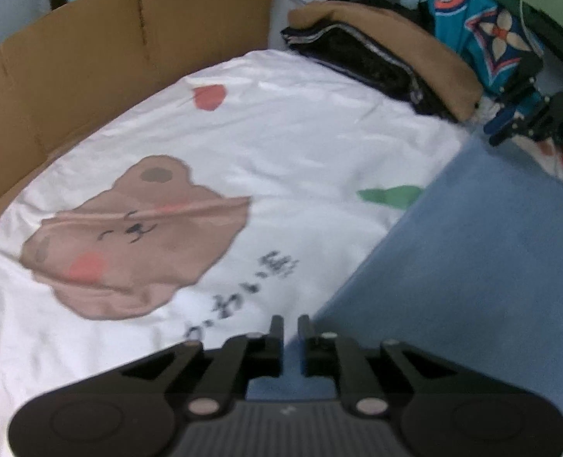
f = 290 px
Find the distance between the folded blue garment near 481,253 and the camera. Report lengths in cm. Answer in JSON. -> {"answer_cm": 22.1}
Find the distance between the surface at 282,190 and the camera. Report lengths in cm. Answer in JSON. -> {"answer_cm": 26.4}
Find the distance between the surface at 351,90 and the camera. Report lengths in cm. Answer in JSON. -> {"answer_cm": 39.3}
